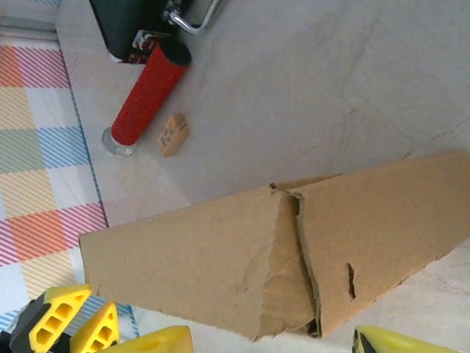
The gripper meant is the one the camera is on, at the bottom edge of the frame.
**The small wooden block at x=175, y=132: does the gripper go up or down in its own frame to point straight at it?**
down

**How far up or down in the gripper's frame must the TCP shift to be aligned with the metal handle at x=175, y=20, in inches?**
up: 3.5 in

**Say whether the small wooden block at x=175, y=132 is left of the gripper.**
yes

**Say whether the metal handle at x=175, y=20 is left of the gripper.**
yes

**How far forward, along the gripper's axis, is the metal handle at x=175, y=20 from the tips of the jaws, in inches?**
approx. 13.7 in

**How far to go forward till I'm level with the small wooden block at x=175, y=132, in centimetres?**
approx. 36.9 cm

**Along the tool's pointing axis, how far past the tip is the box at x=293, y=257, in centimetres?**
approx. 2.9 cm

